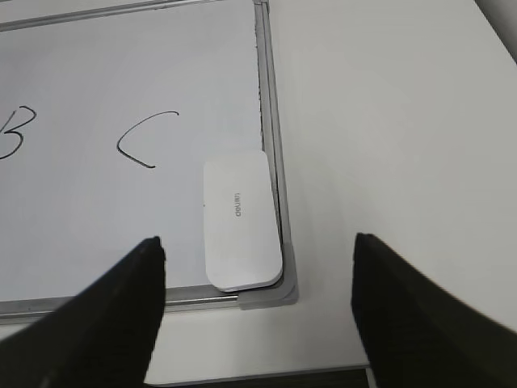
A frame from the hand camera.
The range from the camera to the pale table @ 388,121 is four hundred nineteen millimetres.
The range from the camera to the eraser @ 240,219 is three hundred thirty-nine millimetres.
The eraser @ 240,219 is approximately sixty-three millimetres in width.
